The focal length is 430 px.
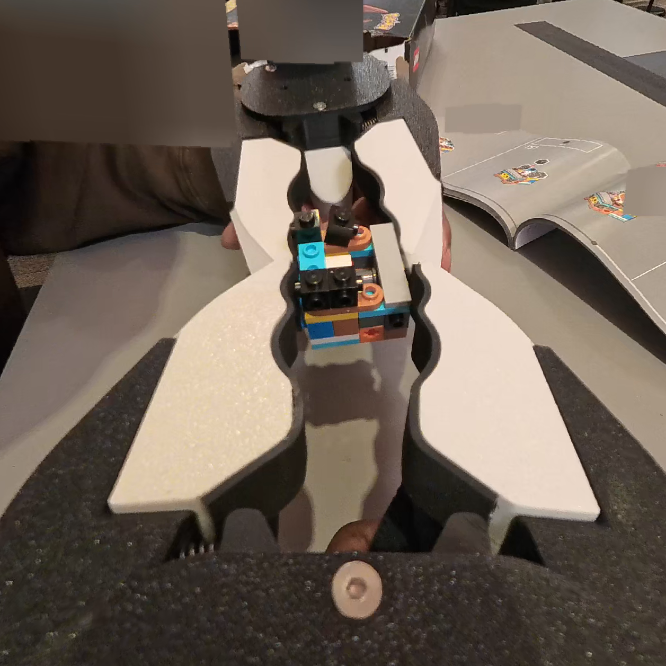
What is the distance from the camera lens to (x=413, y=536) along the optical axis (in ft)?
0.60

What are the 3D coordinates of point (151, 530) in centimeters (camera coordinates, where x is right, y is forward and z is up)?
(-2.5, 6.4, -2.6)

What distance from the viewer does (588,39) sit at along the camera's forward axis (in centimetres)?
51.7

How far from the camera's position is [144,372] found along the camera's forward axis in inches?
3.44

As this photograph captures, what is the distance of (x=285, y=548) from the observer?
0.19 metres

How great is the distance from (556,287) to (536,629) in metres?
0.25

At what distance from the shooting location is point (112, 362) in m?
0.26

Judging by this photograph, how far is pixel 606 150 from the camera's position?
0.989ft

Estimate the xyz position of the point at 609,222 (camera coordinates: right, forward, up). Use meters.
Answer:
(0.163, 0.237, 0.067)

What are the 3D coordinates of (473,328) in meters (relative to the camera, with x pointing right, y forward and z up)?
(0.033, 0.097, 0.002)

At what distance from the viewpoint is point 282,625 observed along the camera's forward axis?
0.05m

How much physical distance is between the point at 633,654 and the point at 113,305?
1.002 ft

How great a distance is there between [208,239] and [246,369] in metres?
0.26

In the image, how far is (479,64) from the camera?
496 millimetres

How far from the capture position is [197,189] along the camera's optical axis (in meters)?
0.30
